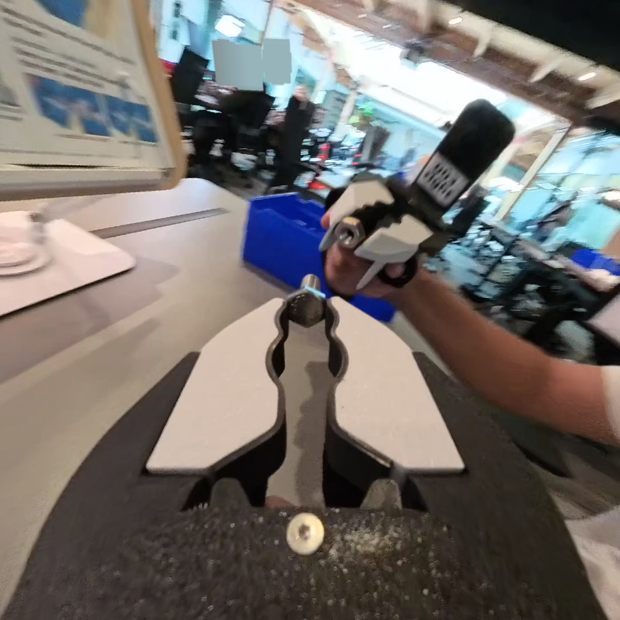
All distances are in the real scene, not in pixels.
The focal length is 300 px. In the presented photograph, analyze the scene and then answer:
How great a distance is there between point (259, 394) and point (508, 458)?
59 mm

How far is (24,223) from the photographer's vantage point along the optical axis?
1.260ft

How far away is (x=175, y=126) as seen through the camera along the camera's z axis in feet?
1.252

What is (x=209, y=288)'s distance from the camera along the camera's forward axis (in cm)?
42.9

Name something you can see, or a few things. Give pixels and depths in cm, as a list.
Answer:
- table [47,392]: 23.0 cm
- bolt [306,306]: 12.3 cm

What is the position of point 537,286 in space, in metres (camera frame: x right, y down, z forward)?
(2.546, -0.256, 3.390)

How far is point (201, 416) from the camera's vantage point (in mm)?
72

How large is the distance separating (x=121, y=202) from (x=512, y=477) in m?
0.653

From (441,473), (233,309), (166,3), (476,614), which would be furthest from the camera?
(166,3)

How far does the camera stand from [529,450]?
19.04 inches

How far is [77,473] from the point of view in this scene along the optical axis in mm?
60

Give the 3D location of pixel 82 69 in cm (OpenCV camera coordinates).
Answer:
(-19.8, -20.9, 27.4)

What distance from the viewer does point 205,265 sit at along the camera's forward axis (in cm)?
47.9

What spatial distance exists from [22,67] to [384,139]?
10.474 feet

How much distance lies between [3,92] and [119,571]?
320 mm

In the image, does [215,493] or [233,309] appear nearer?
[215,493]

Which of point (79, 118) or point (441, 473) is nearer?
point (441, 473)

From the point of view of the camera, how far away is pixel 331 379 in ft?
1.208
